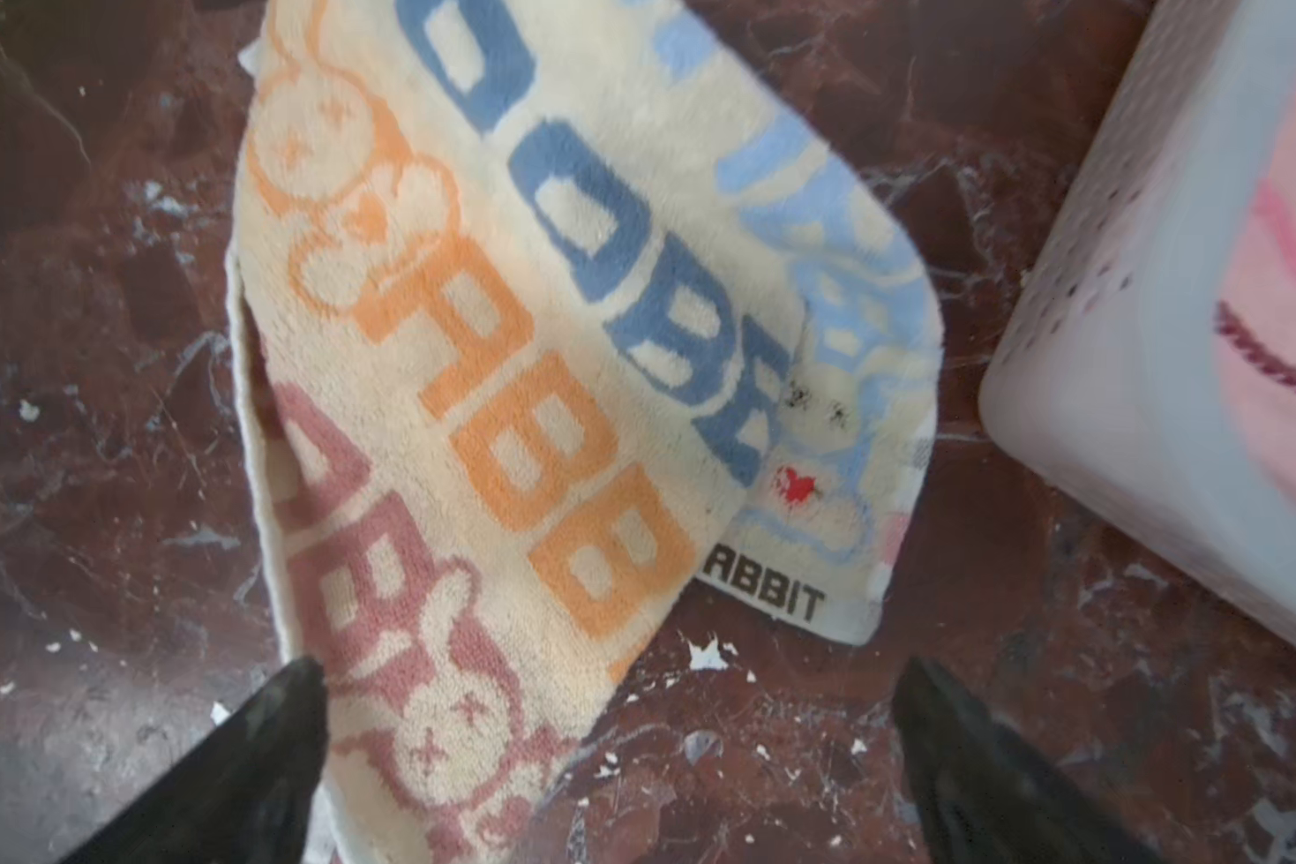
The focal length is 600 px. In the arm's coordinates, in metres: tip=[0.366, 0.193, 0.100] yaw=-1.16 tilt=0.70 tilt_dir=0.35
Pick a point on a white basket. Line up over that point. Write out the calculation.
White basket: pixel (1099, 397)
Spot straight below the gripper: (583, 598)
Error right in the picture ≈ 0.112 m
Error up in the picture ≈ 0.047 m
Picture right, in the arm's axes = (cos(yaw), sin(yaw)) = (cos(-1.16), sin(-1.16)) = (0.399, -0.917)
Picture up, in the arm's axes = (-sin(yaw), cos(yaw)) = (0.917, 0.399)
Move = error right · picture right + error up · picture up = 0.112 · (0.399, -0.917) + 0.047 · (0.917, 0.399) = (0.088, -0.084) m
Goal = tip + move = (0.366, 0.193) + (0.088, -0.084) = (0.454, 0.109) m
Distance to move = √(0.088² + (-0.084)²) = 0.122 m
Lined up already (within 0.02 m)? 0.122 ≥ 0.02, so no
